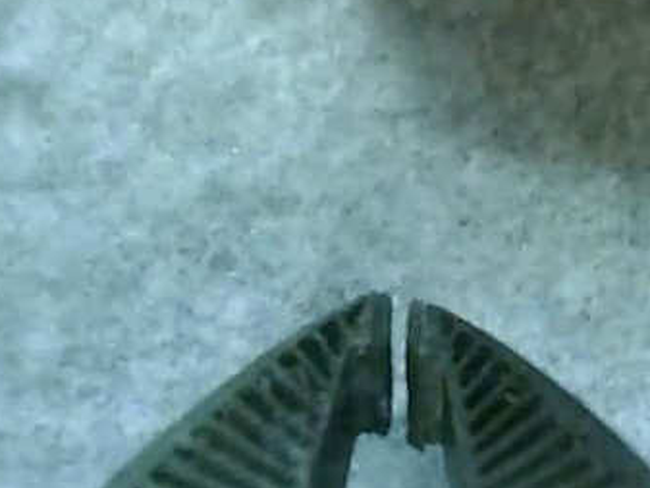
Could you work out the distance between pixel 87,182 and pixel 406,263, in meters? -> About 0.053 m.
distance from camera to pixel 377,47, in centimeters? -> About 14.0 cm.
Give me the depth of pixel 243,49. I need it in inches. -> About 5.7 in.
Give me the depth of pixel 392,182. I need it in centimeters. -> About 13.9 cm.
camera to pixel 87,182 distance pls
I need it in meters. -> About 0.148 m.
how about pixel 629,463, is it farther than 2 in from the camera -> Yes.
